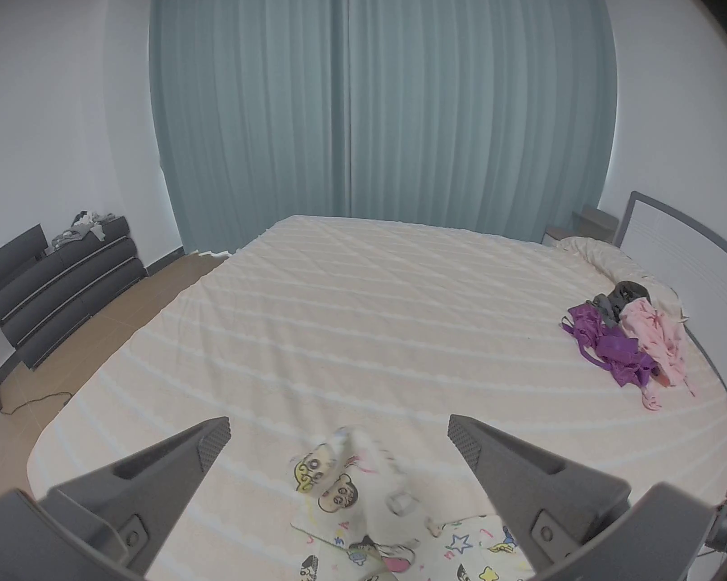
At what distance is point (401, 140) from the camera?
1.218 m

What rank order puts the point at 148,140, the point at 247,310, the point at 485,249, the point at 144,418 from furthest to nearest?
1. the point at 148,140
2. the point at 485,249
3. the point at 247,310
4. the point at 144,418

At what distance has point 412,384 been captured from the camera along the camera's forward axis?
370 mm

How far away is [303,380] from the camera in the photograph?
363mm

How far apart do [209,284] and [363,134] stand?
1181 mm

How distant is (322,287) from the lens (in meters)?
0.613

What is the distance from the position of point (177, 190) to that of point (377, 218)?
1.667m

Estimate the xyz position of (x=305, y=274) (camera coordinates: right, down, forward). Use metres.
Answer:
(-0.170, -0.048, 0.674)

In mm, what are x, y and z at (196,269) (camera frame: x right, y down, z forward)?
(-1354, -194, 1619)

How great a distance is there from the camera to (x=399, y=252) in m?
0.834

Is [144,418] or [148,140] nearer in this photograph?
[144,418]

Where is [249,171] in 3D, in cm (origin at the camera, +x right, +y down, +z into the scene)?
(-76.3, -83.2, 139.3)

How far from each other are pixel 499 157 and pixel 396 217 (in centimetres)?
73.1

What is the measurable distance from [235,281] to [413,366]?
547mm

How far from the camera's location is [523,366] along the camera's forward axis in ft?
1.331

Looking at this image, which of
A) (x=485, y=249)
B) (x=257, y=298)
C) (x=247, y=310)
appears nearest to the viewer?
(x=247, y=310)

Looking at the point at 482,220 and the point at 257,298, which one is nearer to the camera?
the point at 257,298

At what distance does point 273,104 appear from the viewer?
3.784 ft

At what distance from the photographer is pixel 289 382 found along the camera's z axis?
0.356 m

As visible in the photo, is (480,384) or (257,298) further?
(257,298)

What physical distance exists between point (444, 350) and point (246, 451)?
38.3 cm

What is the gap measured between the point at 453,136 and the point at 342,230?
0.878 metres

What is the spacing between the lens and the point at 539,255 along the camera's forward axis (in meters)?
0.936
